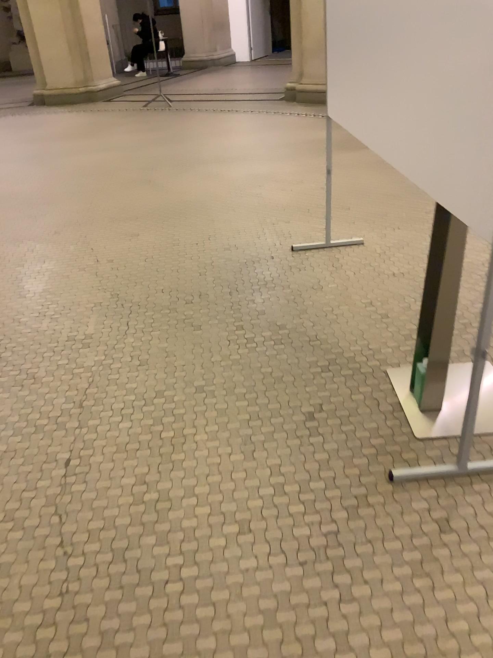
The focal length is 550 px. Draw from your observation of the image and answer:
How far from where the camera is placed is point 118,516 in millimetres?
1629

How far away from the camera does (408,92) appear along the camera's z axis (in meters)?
1.71

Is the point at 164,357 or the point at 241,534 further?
the point at 164,357

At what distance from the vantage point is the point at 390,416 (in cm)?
192

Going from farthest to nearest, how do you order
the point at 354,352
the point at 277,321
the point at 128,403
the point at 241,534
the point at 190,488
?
the point at 277,321 → the point at 354,352 → the point at 128,403 → the point at 190,488 → the point at 241,534

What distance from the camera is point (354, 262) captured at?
9.96ft

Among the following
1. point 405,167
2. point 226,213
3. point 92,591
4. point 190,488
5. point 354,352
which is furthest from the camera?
point 226,213

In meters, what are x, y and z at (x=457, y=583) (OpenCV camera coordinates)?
(0.53, 0.65, 1.36)

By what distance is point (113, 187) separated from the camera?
15.1 ft

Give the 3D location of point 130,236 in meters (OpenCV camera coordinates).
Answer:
(-0.76, -0.57, 3.62)

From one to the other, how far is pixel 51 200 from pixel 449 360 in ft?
11.4

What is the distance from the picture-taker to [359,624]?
1295mm

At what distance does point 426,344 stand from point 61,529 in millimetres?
1307

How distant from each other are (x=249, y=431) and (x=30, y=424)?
0.83 m

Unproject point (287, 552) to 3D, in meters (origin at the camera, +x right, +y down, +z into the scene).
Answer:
(0.11, 0.63, 1.48)

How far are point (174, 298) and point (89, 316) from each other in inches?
17.0

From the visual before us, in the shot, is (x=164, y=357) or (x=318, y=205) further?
(x=318, y=205)

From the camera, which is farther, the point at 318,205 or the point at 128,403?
the point at 318,205

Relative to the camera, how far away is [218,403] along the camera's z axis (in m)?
2.05

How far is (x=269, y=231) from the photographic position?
3.52m

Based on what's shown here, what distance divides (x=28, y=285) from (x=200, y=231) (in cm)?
113

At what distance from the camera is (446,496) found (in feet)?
5.29

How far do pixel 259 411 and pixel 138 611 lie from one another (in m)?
0.81
